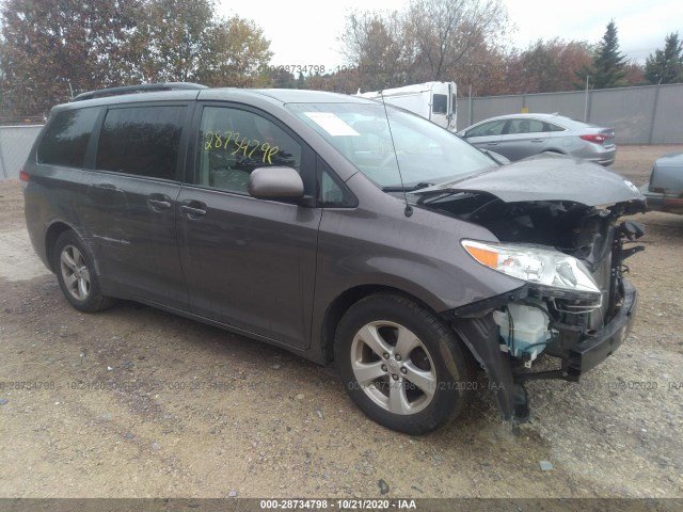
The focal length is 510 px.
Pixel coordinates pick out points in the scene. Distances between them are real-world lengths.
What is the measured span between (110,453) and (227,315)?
105 centimetres

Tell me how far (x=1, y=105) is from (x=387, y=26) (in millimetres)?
19771

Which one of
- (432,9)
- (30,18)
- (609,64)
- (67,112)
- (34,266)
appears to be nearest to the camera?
(67,112)

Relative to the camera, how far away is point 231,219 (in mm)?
3164

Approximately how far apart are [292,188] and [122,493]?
1.71m

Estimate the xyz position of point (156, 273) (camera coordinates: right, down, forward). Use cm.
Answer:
(-135, 13, 373)

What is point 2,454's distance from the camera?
2.72 metres

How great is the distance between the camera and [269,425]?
290 cm

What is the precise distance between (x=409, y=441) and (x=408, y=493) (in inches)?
14.8

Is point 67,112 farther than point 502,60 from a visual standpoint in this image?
No

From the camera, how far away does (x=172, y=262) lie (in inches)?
141

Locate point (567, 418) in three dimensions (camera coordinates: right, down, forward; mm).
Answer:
(1264, 912, 2871)

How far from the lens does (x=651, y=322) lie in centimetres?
398

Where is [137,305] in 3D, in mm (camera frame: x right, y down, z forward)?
(-1920, 466, 4816)

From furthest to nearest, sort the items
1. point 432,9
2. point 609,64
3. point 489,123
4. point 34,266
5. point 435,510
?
point 609,64
point 432,9
point 489,123
point 34,266
point 435,510

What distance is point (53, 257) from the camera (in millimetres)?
4699

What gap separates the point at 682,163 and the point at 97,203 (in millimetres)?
6113

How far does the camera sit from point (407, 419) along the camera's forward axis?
8.90ft

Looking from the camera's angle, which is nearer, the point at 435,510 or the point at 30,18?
the point at 435,510

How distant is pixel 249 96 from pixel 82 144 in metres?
1.89

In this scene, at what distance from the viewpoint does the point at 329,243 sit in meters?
2.79

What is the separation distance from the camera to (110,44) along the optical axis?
1661cm

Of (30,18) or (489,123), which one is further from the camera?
(30,18)
